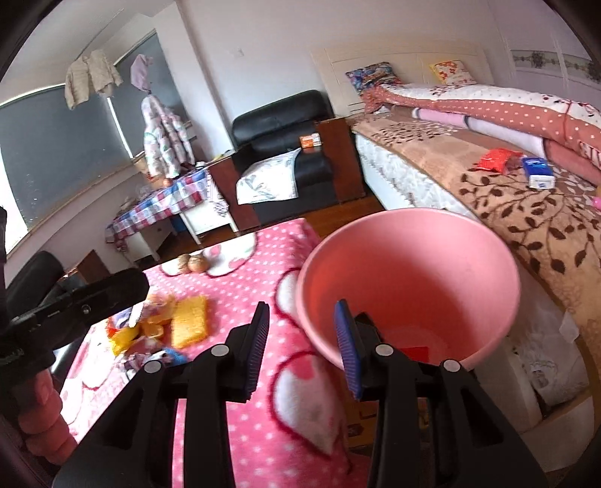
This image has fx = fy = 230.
> the depth at the point at 300,158 (meters)?
1.38 m
> Distance, the point at 289,134 to the point at 300,158 (meters)?
0.42 m
> In this image, is the point at 388,335 over 0.2 m away from the camera? Return a boolean.
True
> Quick check: how far is the point at 388,335 from the point at 245,83 (meters)?
2.14 m
> Based on this photo, what's the distance between the point at 364,362 and the point at 211,168 (meters)?
1.53 m
